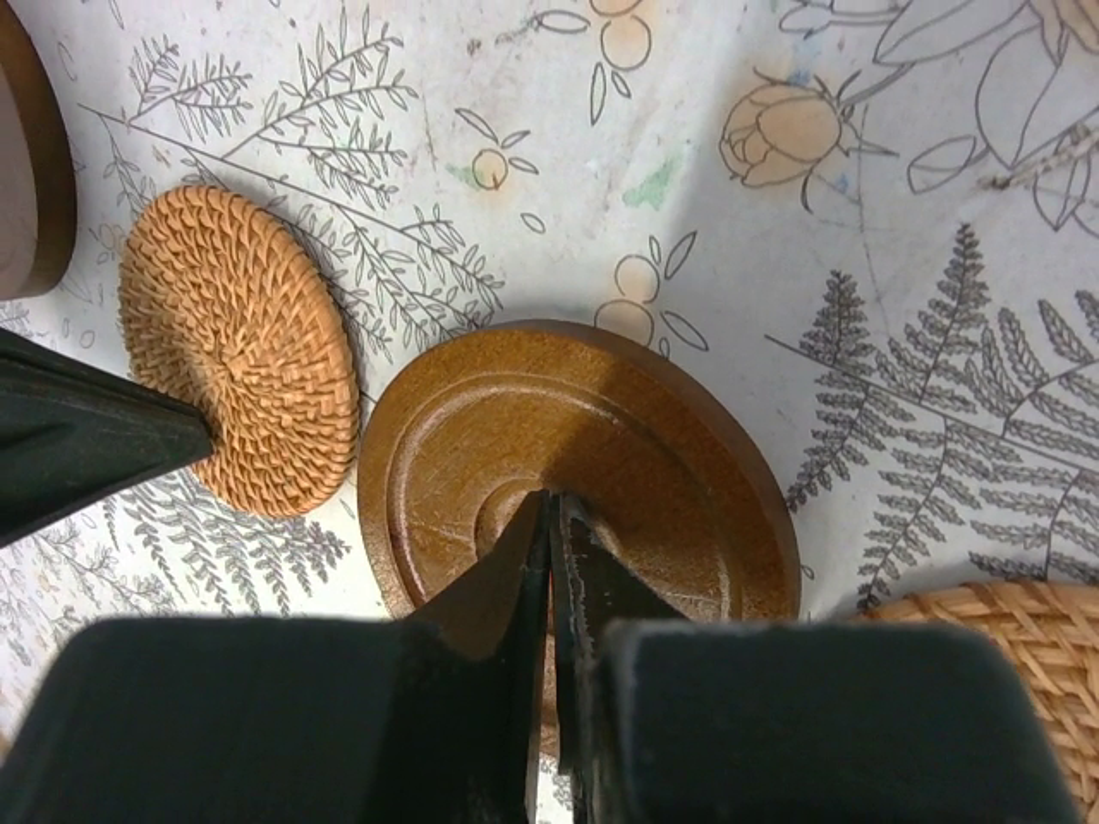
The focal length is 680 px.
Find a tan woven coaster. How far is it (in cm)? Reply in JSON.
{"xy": [230, 318], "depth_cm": 18.4}
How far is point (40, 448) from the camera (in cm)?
17.8
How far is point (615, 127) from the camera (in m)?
0.123
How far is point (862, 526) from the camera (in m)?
0.124
